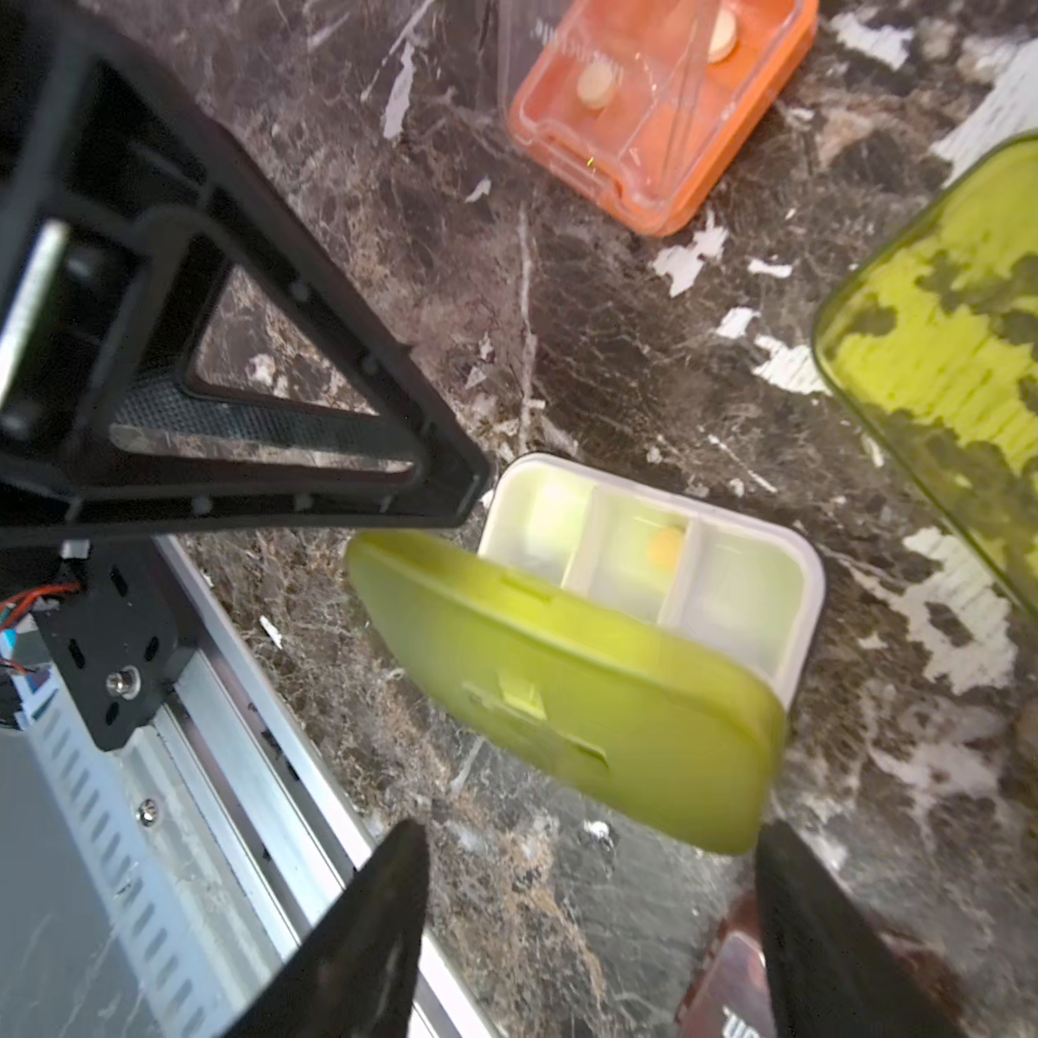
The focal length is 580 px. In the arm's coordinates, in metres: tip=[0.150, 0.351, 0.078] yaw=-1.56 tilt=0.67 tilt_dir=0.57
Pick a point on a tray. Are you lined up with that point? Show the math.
Tray: pixel (740, 573)
Going straight down, the gripper lands at: (688, 740)
Offset right in the picture: about 0.017 m
Offset up in the picture: about 0.043 m
Picture right, in the arm's axes = (cos(yaw), sin(yaw)) = (cos(-1.56), sin(-1.56)) = (0.011, -1.000)
Picture up, in the arm's axes = (-sin(yaw), cos(yaw)) = (1.000, 0.011)
Move = offset right * picture right + offset up * picture up = 0.017 * (0.011, -1.000) + 0.043 * (1.000, 0.011) = (0.043, -0.017) m
Goal = tip + move = (0.150, 0.351) + (0.043, -0.017) = (0.193, 0.334) m
Length of the move = sqrt(0.043^2 + (-0.017)^2) = 0.046 m
Lined up (within 0.02 m)? 0.046 >= 0.02, so no
